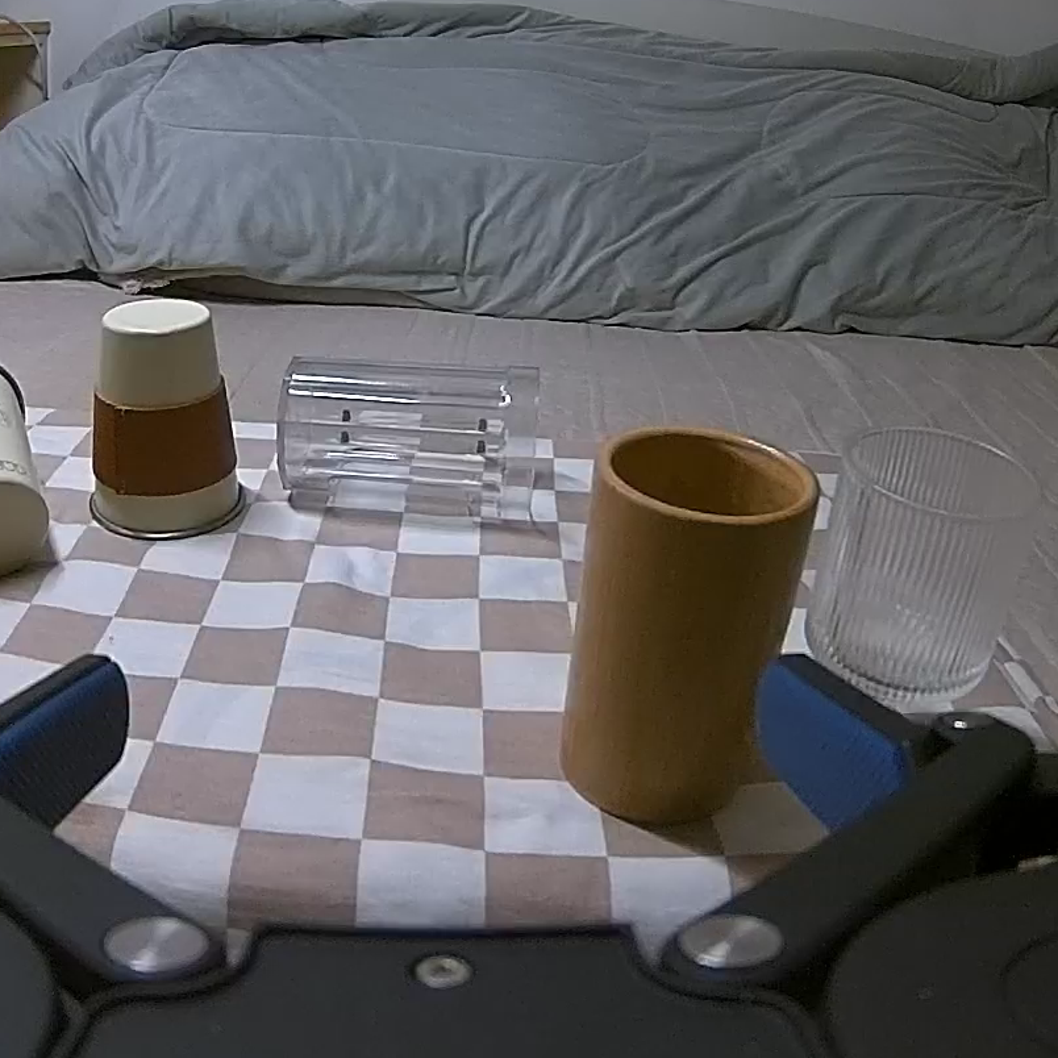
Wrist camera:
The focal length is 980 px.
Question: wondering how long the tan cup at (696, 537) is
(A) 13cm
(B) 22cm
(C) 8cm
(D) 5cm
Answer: A

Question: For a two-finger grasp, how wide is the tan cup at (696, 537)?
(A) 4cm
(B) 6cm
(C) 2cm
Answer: B

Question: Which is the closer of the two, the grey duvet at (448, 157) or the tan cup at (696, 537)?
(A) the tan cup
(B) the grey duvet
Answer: A

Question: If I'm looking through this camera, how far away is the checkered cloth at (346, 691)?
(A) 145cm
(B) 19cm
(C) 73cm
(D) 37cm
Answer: D

